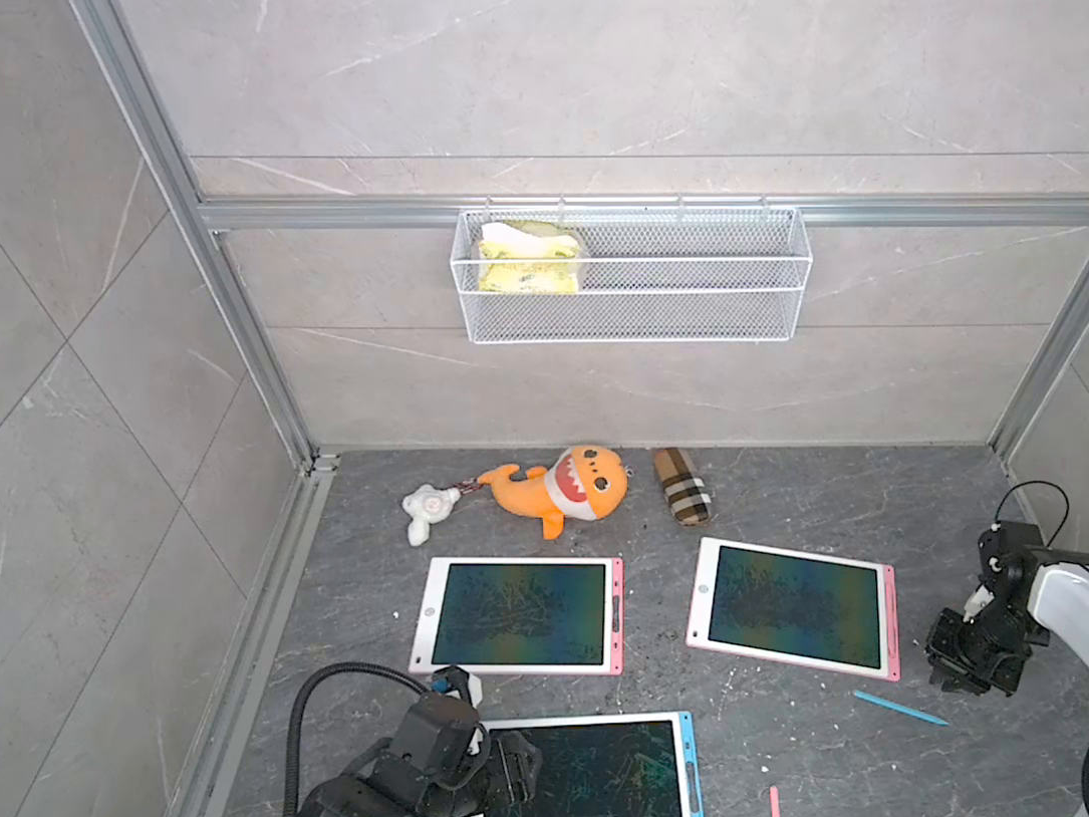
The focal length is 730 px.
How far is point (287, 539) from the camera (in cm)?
116.9
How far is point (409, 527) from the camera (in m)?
1.106
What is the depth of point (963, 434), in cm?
125.3
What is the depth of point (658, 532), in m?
1.119
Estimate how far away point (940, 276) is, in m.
1.021
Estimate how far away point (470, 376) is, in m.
1.143
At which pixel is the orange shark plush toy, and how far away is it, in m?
(587, 483), 1.073 m
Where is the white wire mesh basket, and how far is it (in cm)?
(563, 272), 88.1 cm
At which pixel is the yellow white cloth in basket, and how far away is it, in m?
(523, 258), 0.886 m
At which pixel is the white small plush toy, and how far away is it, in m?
(426, 505), 1.099 m
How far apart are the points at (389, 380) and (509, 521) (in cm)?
29.4
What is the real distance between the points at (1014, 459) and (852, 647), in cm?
52.7
